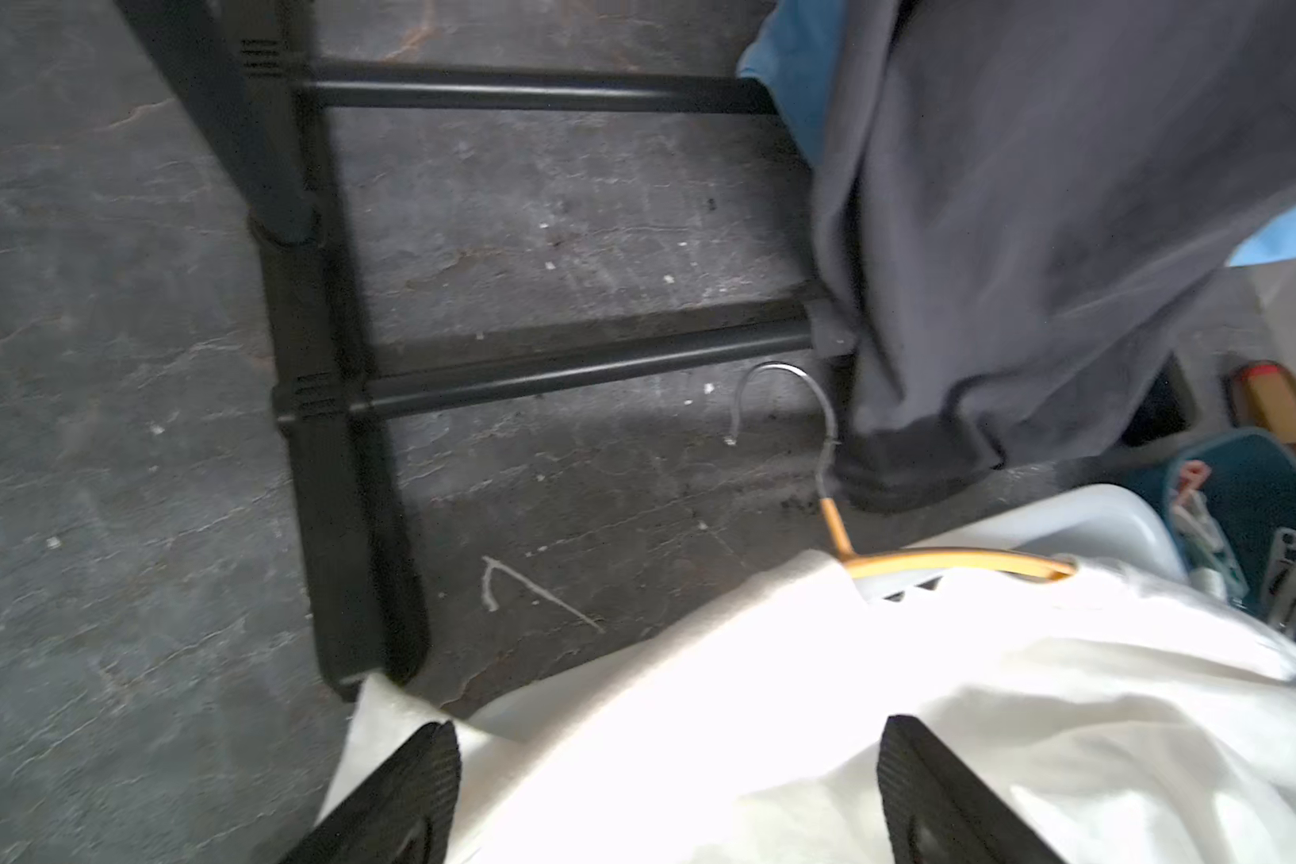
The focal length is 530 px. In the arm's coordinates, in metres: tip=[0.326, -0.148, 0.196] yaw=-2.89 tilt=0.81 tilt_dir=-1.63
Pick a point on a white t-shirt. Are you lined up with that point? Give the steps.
White t-shirt: at (818, 740)
Where the gripper would land, going straight down: (607, 710)
Offset right in the image ≈ 0.086 m
Offset up in the image ≈ -0.017 m
Image right, in the arm's axes = (cos(yaw), sin(yaw)) = (cos(-2.89), sin(-2.89)) = (-0.969, -0.249)
Image up, in the arm's axes = (-sin(yaw), cos(yaw)) = (0.249, -0.969)
Move = offset right × image right + offset up × image up = 0.086 × (-0.969, -0.249) + (-0.017) × (0.249, -0.969) = (-0.088, -0.005) m
New position = tip + move = (0.326, -0.148) + (-0.088, -0.005) = (0.238, -0.153) m
Distance to move = √((-0.088)² + (-0.005)²) = 0.088 m
Lined up (within 0.02 m)? 0.088 ≥ 0.02, so no
